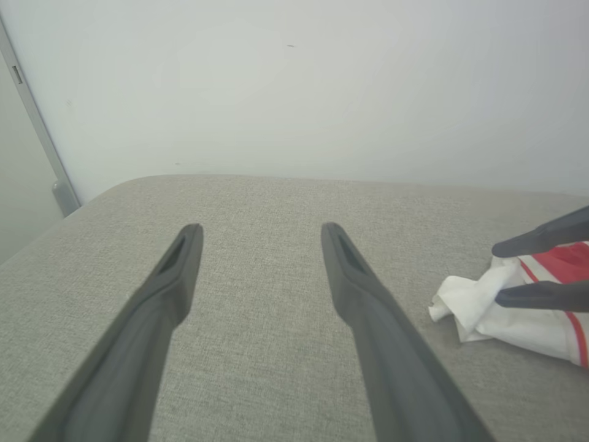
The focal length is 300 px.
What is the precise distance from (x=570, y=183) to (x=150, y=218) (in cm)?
71.7

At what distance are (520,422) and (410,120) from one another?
1.583 feet

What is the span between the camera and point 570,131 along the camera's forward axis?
513 mm

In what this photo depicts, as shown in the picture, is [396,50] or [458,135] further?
[458,135]

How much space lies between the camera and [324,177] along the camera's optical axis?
0.632 metres

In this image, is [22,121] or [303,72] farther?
[22,121]

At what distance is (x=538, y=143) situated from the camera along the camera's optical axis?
20.94 inches

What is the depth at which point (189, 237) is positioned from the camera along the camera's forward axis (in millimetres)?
90

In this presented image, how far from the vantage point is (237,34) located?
1.657 feet

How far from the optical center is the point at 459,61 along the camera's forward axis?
48.1cm

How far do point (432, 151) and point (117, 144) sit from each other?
689 millimetres

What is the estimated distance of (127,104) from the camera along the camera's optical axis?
611 mm

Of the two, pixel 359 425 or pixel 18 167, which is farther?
pixel 18 167

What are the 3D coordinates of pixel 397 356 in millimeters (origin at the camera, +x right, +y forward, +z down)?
(21, 64, 28)

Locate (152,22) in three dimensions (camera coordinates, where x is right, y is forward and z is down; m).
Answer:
(-0.261, 0.511, -0.366)

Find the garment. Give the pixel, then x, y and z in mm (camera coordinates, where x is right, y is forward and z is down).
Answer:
(531, 325), at (146, 192, 64)

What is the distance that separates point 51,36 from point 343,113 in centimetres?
61.6

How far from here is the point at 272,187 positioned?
41.1cm
